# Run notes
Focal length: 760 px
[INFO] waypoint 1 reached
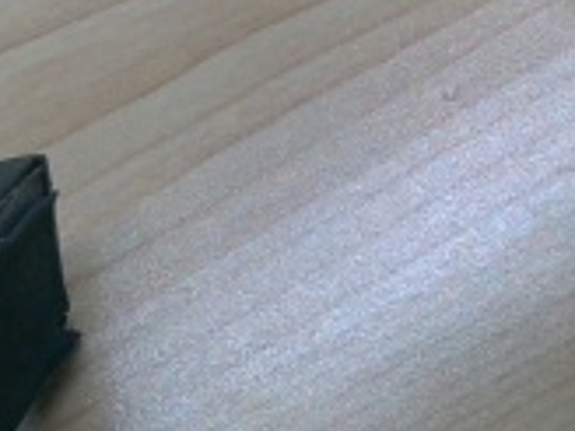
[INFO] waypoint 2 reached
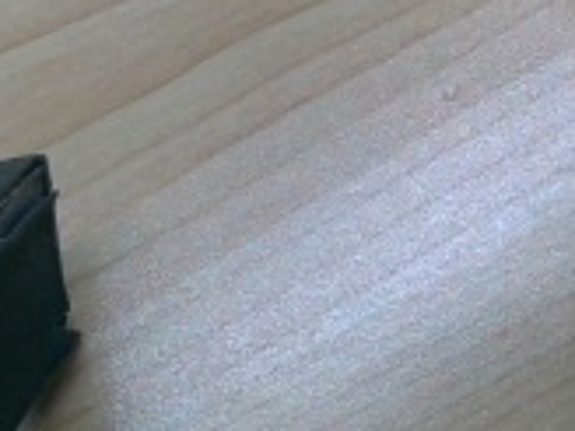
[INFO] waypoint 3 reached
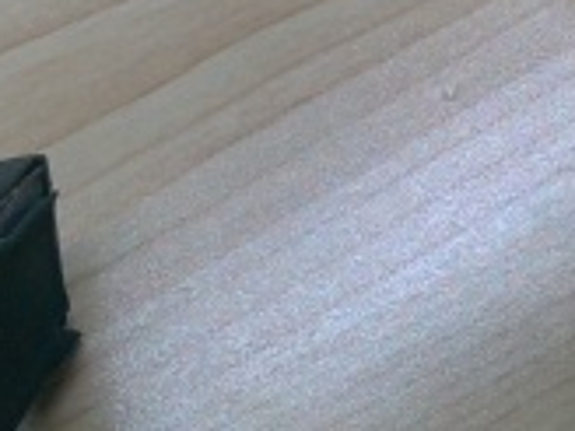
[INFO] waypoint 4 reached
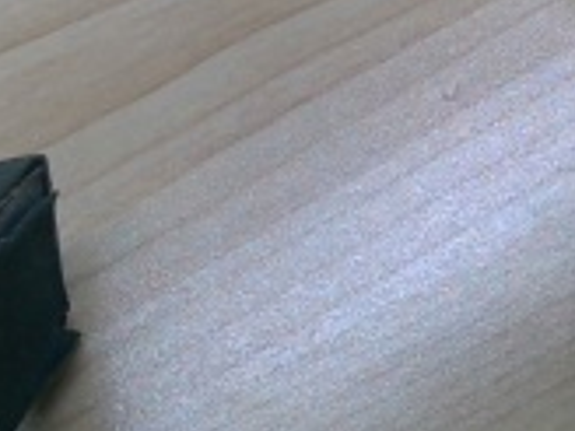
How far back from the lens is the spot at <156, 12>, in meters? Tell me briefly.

The spot at <156, 12> sits about 0.125 m away.

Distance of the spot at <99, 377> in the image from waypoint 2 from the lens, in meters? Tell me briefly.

Around 0.101 m.

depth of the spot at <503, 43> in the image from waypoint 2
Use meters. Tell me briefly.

Estimated at 0.122 m.

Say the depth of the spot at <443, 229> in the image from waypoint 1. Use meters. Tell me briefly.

Roughly 0.109 m from the viewpoint.

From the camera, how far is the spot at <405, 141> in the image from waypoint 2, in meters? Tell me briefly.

Looks like 0.115 m.

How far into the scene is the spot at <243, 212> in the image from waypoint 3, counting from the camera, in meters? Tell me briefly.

0.110 m from the camera.

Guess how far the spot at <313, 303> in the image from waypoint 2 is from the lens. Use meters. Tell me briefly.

Somewhere near 0.105 m.

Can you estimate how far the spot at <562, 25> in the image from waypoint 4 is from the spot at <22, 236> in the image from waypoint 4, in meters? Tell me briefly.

0.090 m

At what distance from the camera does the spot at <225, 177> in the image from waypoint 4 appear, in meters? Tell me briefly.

Looks like 0.113 m.

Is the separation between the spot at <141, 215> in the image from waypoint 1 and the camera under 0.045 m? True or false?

False.

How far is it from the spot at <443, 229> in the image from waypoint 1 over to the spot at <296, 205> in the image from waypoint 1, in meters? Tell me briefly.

Just about 0.021 m.

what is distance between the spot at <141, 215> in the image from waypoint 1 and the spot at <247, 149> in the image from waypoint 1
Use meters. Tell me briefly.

They're about 0.018 m apart.

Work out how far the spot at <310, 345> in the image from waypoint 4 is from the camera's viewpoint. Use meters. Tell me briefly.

0.102 m, roughly.

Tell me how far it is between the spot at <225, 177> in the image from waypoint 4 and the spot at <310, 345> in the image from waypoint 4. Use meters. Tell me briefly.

About 0.028 m apart.

